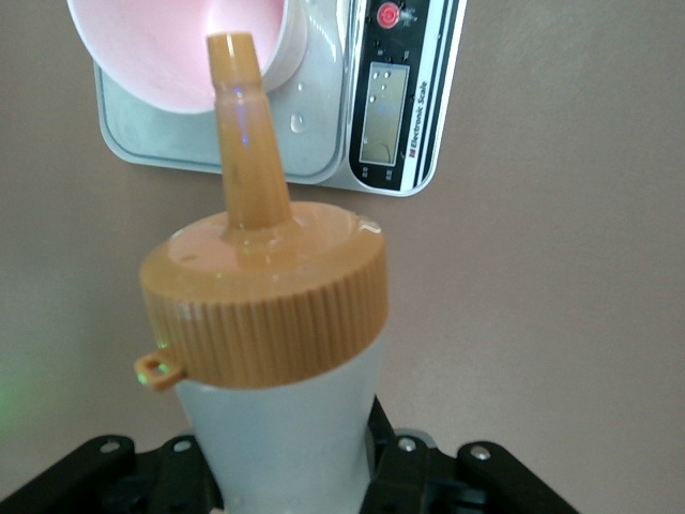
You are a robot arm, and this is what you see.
Query: I need the depth offset of the orange nozzle at (242, 130) relative to the sauce bottle at (282, 427), please. Measure in mm.
Result: 71 millimeters, approximately.
Query: From the pink cup at (171, 54), how far is the orange nozzle at (242, 130), in mm?
Result: Approximately 57 millimeters.
Query: Distance between the sauce bottle at (282, 427) and the spot at pixel (234, 248) please
Measure in mm.
Result: approx 40 millimeters
